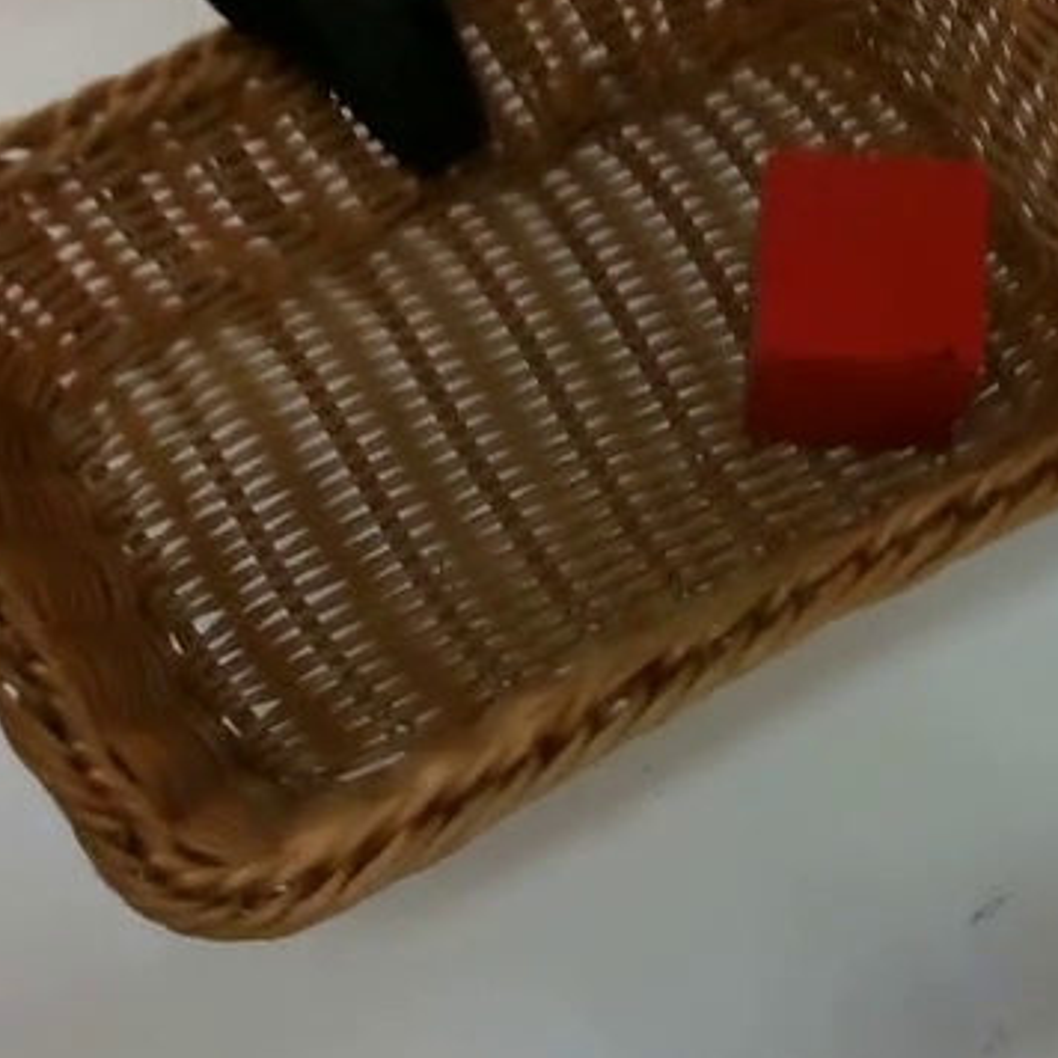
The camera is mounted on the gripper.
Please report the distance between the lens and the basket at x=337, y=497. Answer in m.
It's roughly 0.526 meters from the lens.
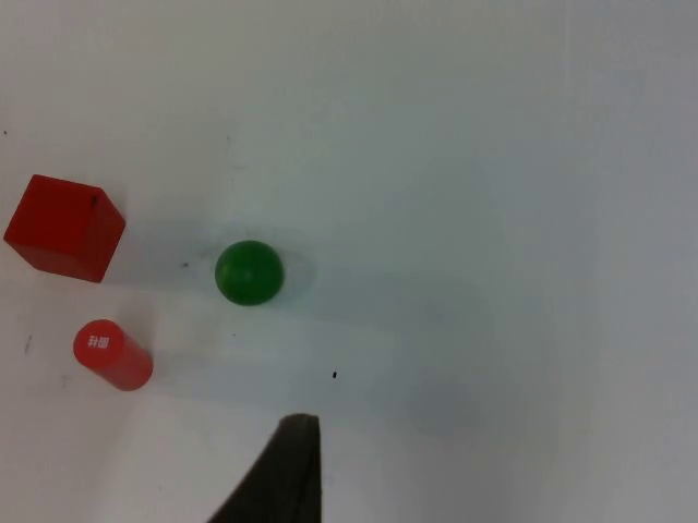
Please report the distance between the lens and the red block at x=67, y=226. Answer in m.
It's roughly 0.421 meters from the lens.
